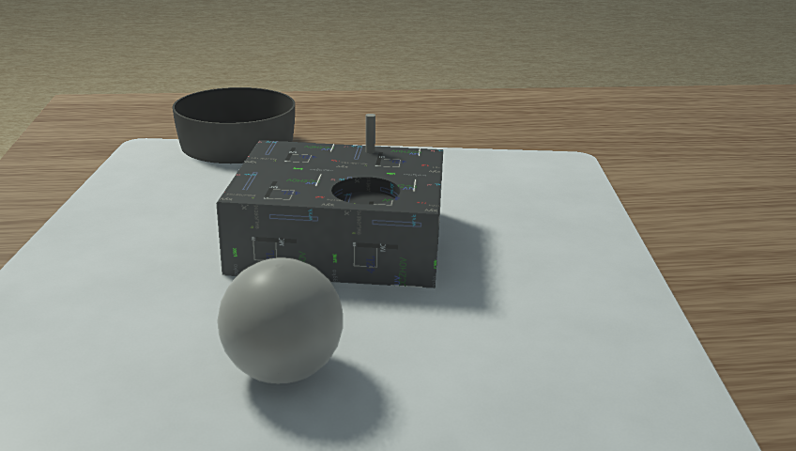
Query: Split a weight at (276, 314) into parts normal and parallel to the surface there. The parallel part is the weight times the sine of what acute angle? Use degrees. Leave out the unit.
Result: 50
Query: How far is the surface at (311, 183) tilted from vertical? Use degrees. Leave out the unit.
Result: 90
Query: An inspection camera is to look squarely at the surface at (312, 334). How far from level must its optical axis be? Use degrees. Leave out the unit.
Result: 14
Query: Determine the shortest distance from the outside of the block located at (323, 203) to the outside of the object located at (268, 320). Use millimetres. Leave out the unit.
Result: 58
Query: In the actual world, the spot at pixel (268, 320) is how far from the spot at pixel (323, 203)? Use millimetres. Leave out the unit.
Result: 116
